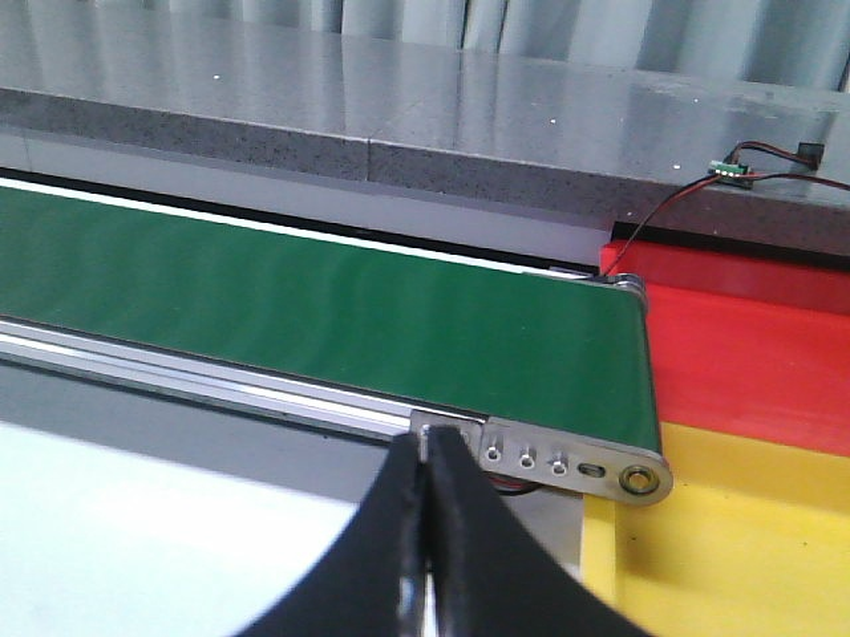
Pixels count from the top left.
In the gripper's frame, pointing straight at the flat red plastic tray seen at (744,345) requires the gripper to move down.
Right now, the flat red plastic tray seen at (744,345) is 0.45m from the gripper tips.
